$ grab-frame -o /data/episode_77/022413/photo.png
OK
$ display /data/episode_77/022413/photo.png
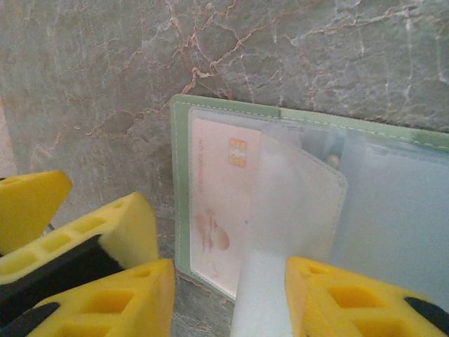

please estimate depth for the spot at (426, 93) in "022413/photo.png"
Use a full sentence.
From the lens, the spot at (426, 93) in "022413/photo.png" is about 7.5 centimeters away.
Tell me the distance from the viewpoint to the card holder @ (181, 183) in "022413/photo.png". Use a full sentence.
Relative to the camera, the card holder @ (181, 183) in "022413/photo.png" sits at a depth of 14.4 centimeters.
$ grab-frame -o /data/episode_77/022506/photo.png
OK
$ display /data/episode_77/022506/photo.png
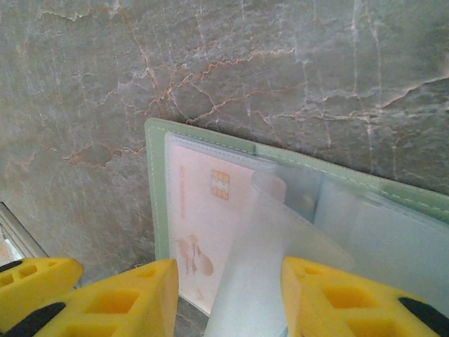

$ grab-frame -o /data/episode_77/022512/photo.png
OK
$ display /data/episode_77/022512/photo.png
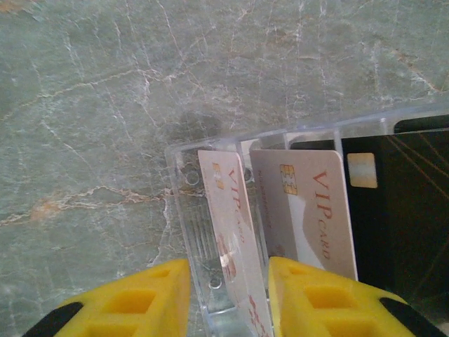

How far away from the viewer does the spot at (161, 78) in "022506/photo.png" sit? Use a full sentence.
The spot at (161, 78) in "022506/photo.png" appears at a camera distance of 12.9 centimeters.
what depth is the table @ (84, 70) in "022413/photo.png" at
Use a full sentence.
The camera sees the table @ (84, 70) in "022413/photo.png" at a depth of 21.0 centimeters.
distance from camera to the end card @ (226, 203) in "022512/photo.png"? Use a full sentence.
The end card @ (226, 203) in "022512/photo.png" appears at a camera distance of 11.4 centimeters.
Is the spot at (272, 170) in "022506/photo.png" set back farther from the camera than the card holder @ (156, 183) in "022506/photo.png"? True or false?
false
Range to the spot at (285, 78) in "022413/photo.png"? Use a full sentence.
The camera is separated from the spot at (285, 78) in "022413/photo.png" by 10.2 centimeters.
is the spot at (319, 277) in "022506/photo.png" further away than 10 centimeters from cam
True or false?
false
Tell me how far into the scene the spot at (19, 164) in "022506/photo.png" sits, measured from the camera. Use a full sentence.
The image puts the spot at (19, 164) in "022506/photo.png" at a depth of 32.6 centimeters.
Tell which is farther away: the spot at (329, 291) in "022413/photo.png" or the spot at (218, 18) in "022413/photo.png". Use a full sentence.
Comparing how far the spot at (329, 291) in "022413/photo.png" and the spot at (218, 18) in "022413/photo.png" are from the camera, the farther is the spot at (218, 18) in "022413/photo.png".
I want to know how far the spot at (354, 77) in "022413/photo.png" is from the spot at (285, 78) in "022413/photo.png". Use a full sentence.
The segment joining the spot at (354, 77) in "022413/photo.png" and the spot at (285, 78) in "022413/photo.png" has a length of 2.5 centimeters.
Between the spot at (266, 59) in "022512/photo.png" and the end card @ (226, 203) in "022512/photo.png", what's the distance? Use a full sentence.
Between the spot at (266, 59) in "022512/photo.png" and the end card @ (226, 203) in "022512/photo.png", the distance is 8.2 centimeters.
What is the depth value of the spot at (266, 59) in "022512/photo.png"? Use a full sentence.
The spot at (266, 59) in "022512/photo.png" is at a depth of 14.5 centimeters.
